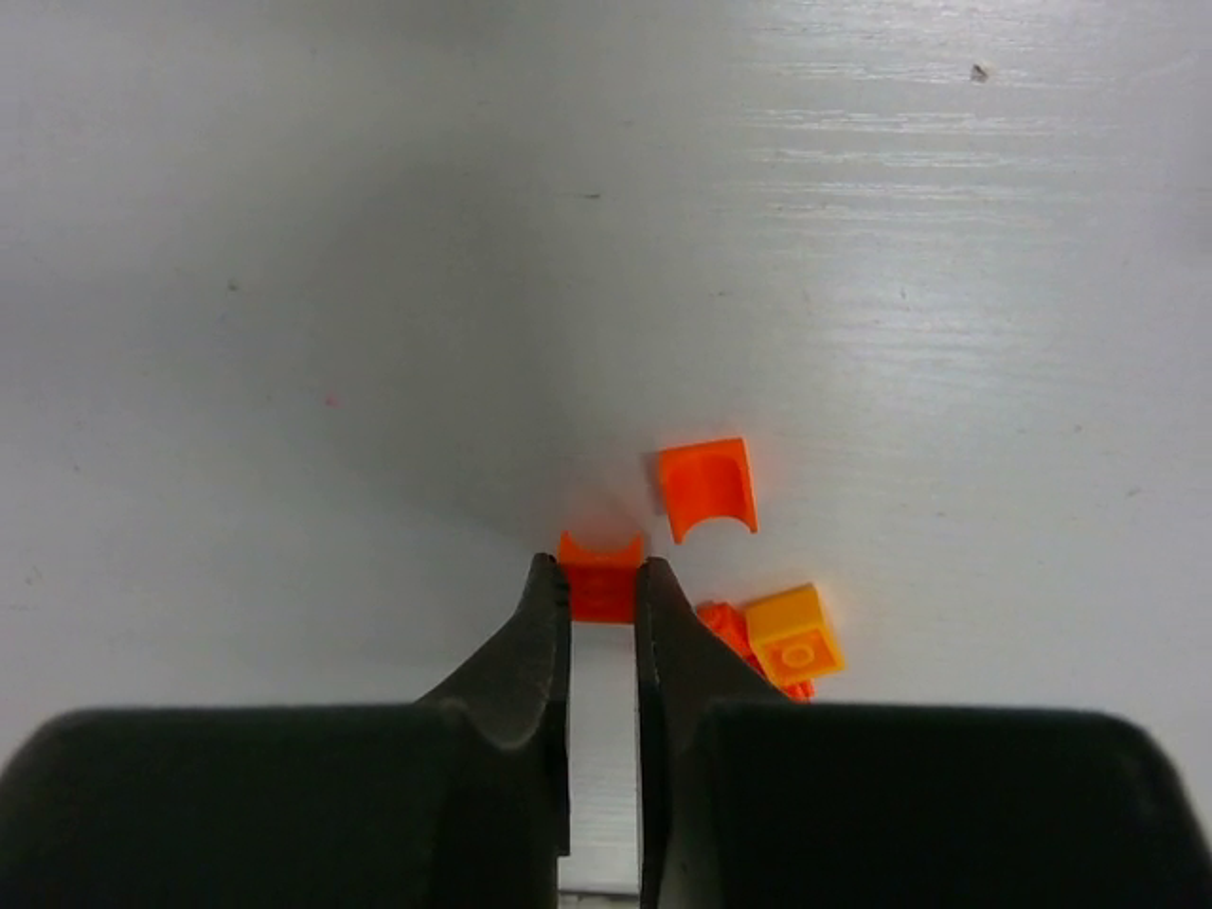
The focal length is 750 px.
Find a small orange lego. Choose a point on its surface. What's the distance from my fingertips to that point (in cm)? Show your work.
Where the fingertips would meet: pixel (605, 576), depth ≈ 14.9 cm
Small orange lego: pixel (705, 478), depth ≈ 13.9 cm
Forward = object depth - fingertip depth = 13.9 - 14.9 = -1.0 cm
Right of the fingertips ≈ 1.9 cm
Down from the fingertips ≈ -2.0 cm
Straight-line distance = √(forward² + right² + down²) = √((-1.0)² + 1.9² + (-2.0)²) = 2.9 cm
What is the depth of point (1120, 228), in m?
0.11
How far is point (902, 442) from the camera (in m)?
0.14
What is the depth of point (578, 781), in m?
0.07
